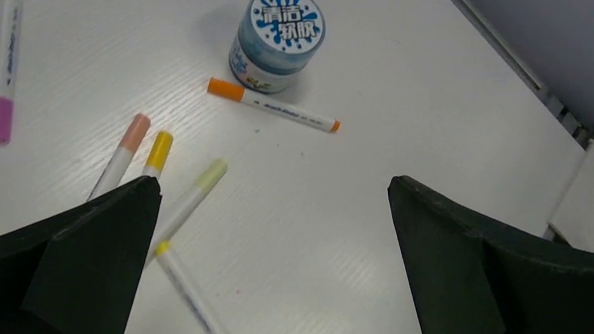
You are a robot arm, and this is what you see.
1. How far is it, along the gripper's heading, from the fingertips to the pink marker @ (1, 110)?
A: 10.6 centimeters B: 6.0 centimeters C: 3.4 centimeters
A
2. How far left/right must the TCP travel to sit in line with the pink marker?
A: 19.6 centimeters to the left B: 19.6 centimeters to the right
A
